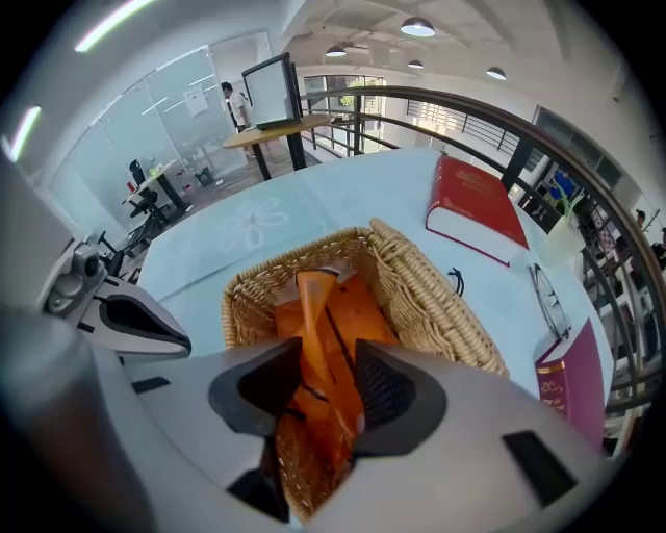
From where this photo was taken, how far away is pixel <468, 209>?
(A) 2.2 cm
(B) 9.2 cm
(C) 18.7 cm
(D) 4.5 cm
C
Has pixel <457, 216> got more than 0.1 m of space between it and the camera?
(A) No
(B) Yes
B
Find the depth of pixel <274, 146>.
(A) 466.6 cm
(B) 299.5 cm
B
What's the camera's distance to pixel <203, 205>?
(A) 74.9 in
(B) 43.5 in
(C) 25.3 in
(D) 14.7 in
A
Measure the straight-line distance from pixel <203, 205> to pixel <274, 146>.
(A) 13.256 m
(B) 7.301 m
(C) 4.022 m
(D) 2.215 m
D
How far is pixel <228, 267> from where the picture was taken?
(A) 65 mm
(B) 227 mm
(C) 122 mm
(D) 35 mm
B
